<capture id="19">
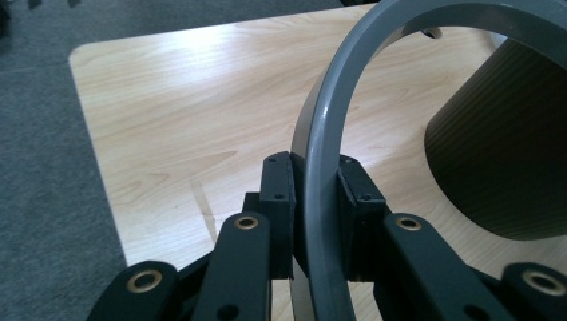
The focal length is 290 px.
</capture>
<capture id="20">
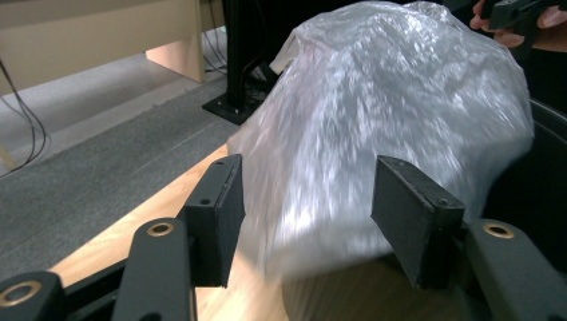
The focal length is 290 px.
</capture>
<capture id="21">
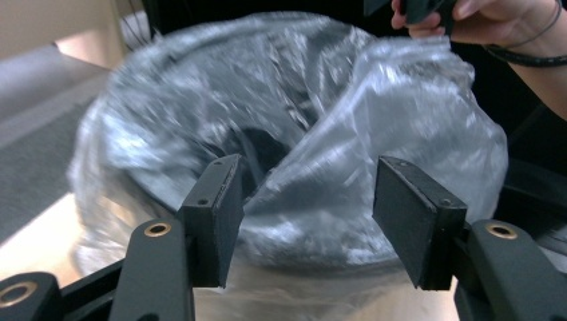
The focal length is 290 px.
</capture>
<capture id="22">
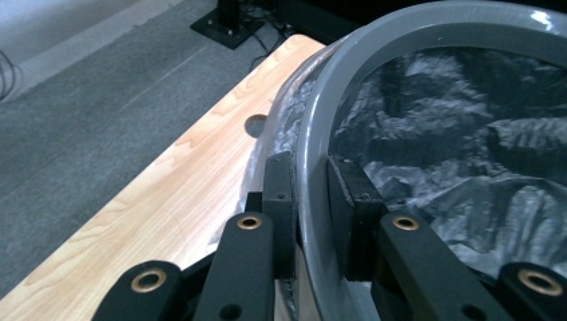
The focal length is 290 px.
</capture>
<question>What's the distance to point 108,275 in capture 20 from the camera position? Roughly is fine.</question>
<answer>6 centimeters</answer>
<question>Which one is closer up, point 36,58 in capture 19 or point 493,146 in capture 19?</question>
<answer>Point 493,146 in capture 19</answer>
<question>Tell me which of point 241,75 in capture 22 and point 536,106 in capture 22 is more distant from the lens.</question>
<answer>Point 241,75 in capture 22</answer>
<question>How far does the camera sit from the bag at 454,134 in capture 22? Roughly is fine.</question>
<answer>21 centimeters</answer>
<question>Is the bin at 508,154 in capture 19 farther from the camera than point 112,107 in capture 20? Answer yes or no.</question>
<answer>No</answer>
